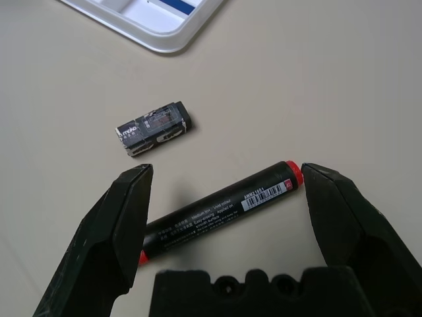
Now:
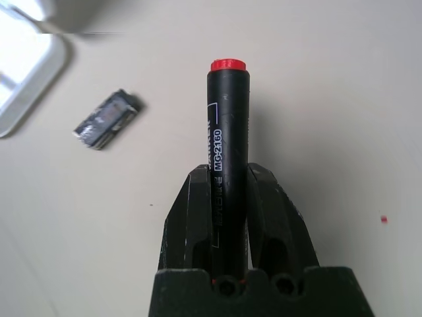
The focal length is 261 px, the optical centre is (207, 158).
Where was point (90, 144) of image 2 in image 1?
[128, 146]
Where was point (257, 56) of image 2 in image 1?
[328, 110]
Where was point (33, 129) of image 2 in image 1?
[78, 117]
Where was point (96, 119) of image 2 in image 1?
[144, 122]
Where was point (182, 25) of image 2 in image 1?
[257, 63]
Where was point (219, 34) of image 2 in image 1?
[292, 80]
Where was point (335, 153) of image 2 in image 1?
[403, 241]
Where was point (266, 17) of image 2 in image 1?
[345, 77]
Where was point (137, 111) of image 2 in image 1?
[187, 130]
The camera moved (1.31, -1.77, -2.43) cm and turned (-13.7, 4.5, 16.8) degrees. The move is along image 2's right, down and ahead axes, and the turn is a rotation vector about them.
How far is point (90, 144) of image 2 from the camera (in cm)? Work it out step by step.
Same point in image 1: (128, 146)
Lens distortion: small
Corrected for the turn = (128, 146) rotated by (13.7, -4.5, -16.8) degrees = (93, 110)
Disparity in y = 110 - 144 = -34 px
Pixels from centre = 110 - 158 = -48 px
Depth = (focal length × move down - pixels from centre × move ahead) / disparity = (261 × (-1.77) - (-48) × (-2.43)) / (-34) = (-461.97 - 116.64) / (-34) = -578.61 / (-34) = 17.0 cm
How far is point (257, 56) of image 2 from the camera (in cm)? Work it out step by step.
Same point in image 1: (328, 110)
Lens distortion: small
Corrected for the turn = (328, 110) rotated by (13.7, -4.5, -16.8) degrees = (285, 11)
Disparity in y = 11 - 56 = -45 px
Pixels from centre = 11 - 158 = -147 px
Depth = (focal length × move down - pixels from centre × move ahead) / disparity = (261 × (-1.77) - (-147) × (-2.43)) / (-45) = (-461.97 - 357.21) / (-45) = -819.18 / (-45) = 18.2 cm
